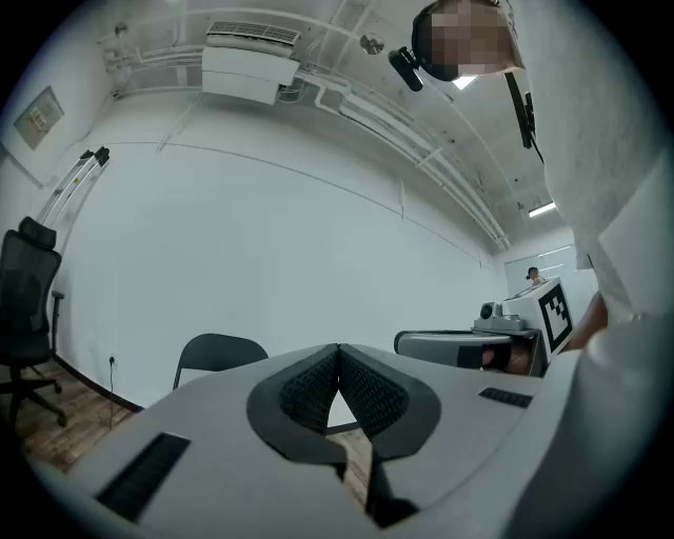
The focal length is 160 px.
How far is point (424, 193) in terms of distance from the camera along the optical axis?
7.233 ft

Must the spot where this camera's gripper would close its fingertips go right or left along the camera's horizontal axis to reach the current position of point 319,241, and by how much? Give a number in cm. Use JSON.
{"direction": "left", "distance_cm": 14.6}

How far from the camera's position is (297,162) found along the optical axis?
1.324 meters

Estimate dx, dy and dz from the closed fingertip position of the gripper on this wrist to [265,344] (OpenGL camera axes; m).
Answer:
(-0.470, -0.449, -0.816)

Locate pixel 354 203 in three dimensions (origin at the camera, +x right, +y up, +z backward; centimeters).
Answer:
(17.1, 63.4, -149.7)

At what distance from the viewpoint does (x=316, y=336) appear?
3.543ft

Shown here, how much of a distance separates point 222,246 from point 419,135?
2.259 metres

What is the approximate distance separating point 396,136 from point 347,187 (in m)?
0.883

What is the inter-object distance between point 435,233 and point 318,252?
181.9 cm

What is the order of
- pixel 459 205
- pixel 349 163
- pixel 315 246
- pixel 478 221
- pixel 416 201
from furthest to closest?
pixel 459 205 > pixel 478 221 > pixel 416 201 > pixel 349 163 > pixel 315 246

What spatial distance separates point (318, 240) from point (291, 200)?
1.332 ft

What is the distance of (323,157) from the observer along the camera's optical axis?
147.8 centimetres

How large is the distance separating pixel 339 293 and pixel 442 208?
247.8cm

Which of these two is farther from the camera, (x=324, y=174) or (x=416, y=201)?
(x=416, y=201)

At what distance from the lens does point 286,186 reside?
4.034 ft

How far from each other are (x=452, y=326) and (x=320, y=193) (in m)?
2.333

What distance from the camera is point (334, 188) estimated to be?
1433 mm

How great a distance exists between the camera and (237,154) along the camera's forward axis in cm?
108.4

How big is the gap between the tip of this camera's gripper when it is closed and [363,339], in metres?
1.264

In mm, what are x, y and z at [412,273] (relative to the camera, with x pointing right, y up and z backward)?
(826, -59, -1646)

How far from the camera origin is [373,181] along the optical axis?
5.602 ft

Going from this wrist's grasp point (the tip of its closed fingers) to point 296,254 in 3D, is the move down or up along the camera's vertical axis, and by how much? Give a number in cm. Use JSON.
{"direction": "up", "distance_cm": 15.4}

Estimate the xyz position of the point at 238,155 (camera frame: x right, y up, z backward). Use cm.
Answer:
(-86.2, 98.9, -108.9)

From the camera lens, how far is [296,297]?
1081mm

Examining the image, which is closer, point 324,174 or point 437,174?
point 324,174

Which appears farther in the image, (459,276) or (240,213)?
(459,276)

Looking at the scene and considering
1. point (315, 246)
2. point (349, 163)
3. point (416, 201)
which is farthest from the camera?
point (416, 201)
